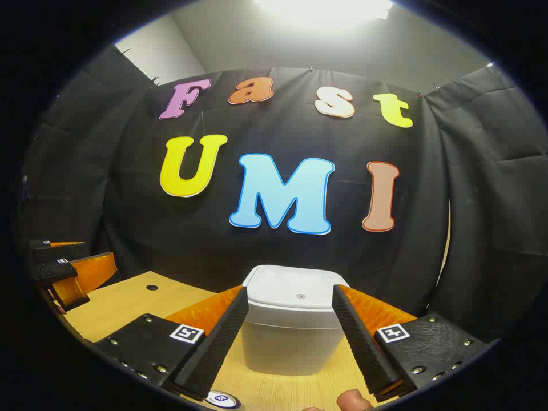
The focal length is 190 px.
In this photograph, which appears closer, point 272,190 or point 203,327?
point 203,327

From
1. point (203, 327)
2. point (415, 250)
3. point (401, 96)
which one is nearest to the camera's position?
point (203, 327)

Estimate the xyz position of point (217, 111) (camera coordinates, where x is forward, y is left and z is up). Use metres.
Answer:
(0.723, 0.276, 0.504)

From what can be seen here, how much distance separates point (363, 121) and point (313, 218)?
1.722 feet

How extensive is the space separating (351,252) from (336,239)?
8.6 centimetres

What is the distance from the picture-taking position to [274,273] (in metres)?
0.37

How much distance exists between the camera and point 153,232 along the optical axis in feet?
2.27

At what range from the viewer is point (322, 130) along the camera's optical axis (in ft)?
2.12

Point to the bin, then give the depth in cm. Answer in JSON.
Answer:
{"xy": [293, 325], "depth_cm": 21.2}

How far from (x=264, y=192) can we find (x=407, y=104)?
0.92 metres

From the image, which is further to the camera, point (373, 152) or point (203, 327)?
point (373, 152)

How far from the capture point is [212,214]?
66.3 centimetres

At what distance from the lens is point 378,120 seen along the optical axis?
2.064ft

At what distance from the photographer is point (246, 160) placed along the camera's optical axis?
650 mm

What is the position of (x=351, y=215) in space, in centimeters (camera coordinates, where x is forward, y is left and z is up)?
(60.9, -27.9, -4.0)

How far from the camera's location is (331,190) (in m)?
0.61

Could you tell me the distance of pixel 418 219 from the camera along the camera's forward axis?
564 millimetres

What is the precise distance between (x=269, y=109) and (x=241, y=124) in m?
0.14
